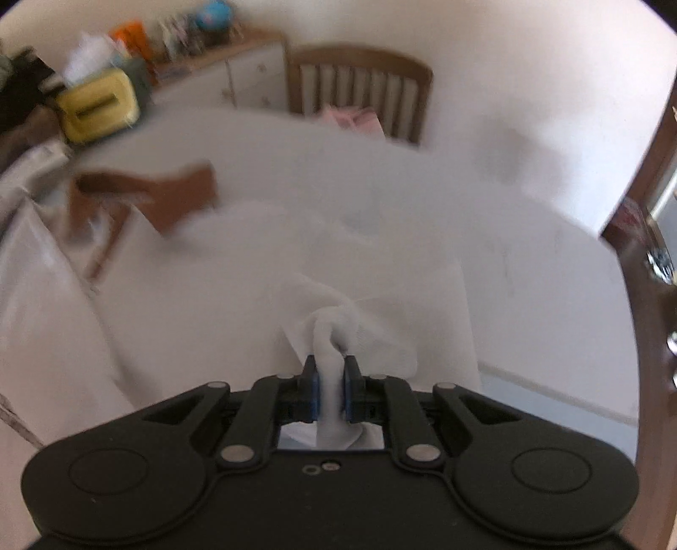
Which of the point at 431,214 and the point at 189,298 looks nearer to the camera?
the point at 189,298

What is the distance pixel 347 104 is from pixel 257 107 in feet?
1.042

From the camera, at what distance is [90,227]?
0.286m

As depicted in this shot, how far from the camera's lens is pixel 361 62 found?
2.457ft

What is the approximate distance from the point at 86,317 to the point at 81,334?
0.72 inches

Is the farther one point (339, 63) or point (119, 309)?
point (339, 63)

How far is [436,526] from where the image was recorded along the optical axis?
0.037m

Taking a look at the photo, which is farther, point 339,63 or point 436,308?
point 339,63

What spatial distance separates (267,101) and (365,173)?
0.869 m

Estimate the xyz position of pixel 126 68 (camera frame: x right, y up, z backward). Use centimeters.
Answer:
(-39.2, 41.8, -39.0)

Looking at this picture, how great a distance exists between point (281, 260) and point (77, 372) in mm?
221

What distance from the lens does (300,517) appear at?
40 millimetres

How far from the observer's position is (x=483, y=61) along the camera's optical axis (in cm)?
67.2

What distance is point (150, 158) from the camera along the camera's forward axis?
40.0cm

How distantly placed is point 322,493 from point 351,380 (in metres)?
0.056

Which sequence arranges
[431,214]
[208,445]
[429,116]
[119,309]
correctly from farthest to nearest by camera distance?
1. [429,116]
2. [431,214]
3. [119,309]
4. [208,445]

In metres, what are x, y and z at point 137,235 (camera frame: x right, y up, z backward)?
(-0.217, 0.058, -0.299)

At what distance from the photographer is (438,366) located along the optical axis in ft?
0.566

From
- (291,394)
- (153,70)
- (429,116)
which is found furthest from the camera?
(429,116)

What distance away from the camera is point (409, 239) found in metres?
0.288

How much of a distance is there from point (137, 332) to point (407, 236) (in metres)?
0.261

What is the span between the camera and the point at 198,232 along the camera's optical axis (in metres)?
0.297

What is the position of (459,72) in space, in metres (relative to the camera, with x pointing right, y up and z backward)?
(0.389, 0.660, -0.742)
